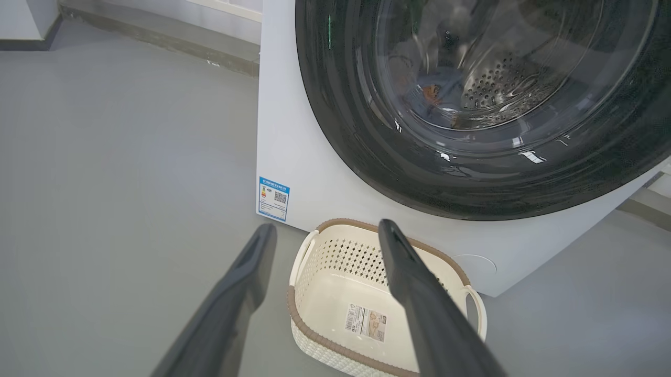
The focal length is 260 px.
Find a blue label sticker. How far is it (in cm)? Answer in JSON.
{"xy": [273, 191], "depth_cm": 51.9}
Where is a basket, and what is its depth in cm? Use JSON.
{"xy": [350, 330], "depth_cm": 44.6}
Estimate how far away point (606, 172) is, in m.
0.293
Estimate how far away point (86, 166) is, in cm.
57.8
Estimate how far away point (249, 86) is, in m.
1.017
